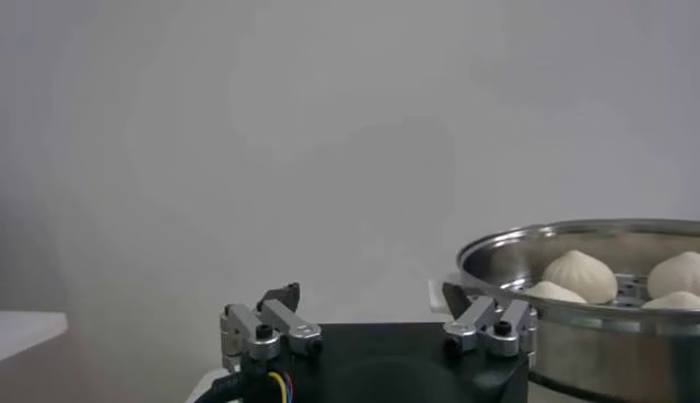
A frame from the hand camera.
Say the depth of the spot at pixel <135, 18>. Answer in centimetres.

Roughly 61.7 centimetres.

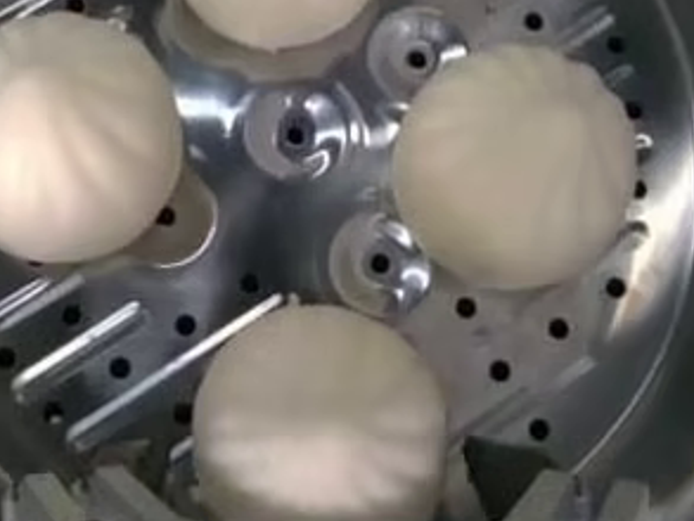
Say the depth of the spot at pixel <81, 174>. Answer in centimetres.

Roughly 21.6 centimetres.

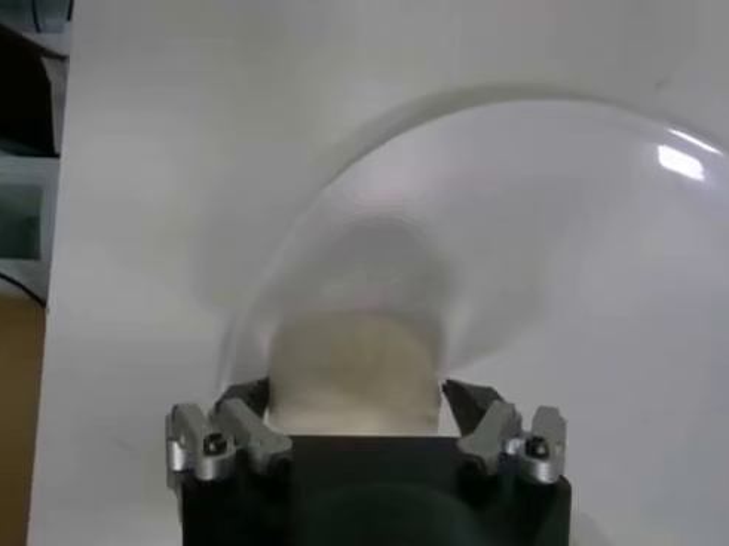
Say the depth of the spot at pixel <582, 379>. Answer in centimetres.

Roughly 25.3 centimetres.

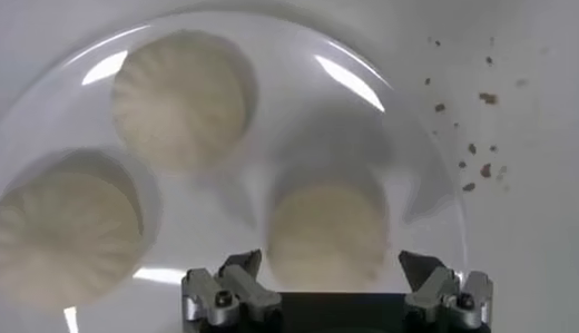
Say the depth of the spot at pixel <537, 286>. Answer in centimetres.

Roughly 26.5 centimetres.

